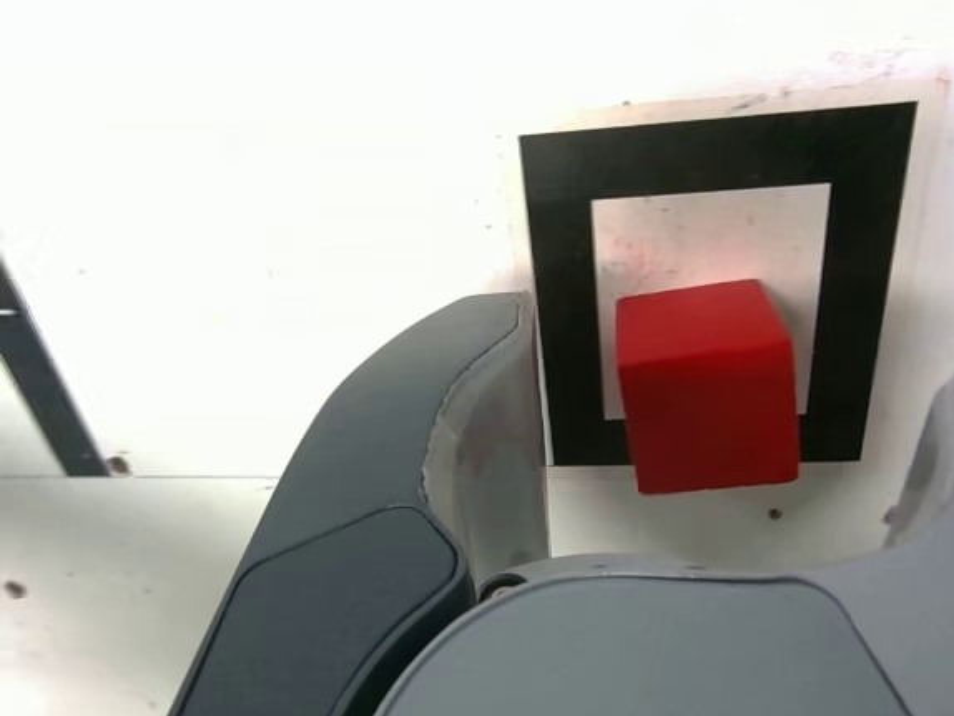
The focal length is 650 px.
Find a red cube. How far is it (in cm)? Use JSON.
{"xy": [703, 351], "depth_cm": 14.9}
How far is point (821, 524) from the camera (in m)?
0.216
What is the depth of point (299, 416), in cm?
22.1
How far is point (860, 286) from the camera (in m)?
0.177
